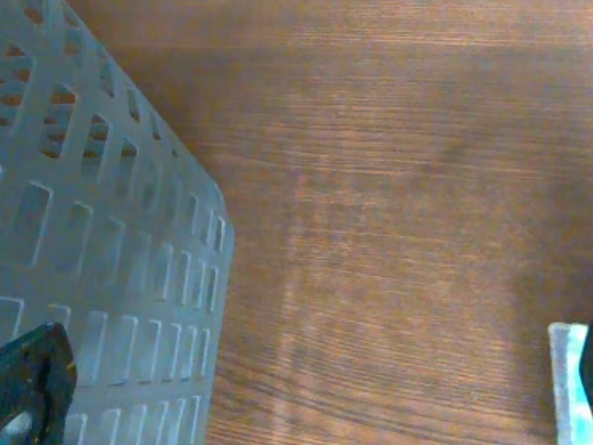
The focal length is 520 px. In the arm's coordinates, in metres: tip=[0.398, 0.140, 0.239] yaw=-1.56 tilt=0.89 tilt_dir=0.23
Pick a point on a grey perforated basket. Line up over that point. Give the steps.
Grey perforated basket: pixel (40, 214)
Spot straight below the gripper: (434, 375)
Offset right in the image ~ -0.104 m
Offset up in the image ~ 0.043 m
Image right, in the arm's axes = (cos(yaw), sin(yaw)) = (cos(-1.56), sin(-1.56)) = (0.011, -1.000)
Image up, in the arm's axes = (-sin(yaw), cos(yaw)) = (1.000, 0.011)
Move = offset right * image right + offset up * image up = -0.104 * (0.011, -1.000) + 0.043 * (1.000, 0.011) = (0.042, 0.104) m
Goal = tip + move = (0.398, 0.140) + (0.042, 0.104) = (0.440, 0.244) m
Distance to move = sqrt(0.042**2 + 0.104**2) = 0.112 m
Lined up before moving (within 0.02 m)? 0.112 >= 0.02, so no
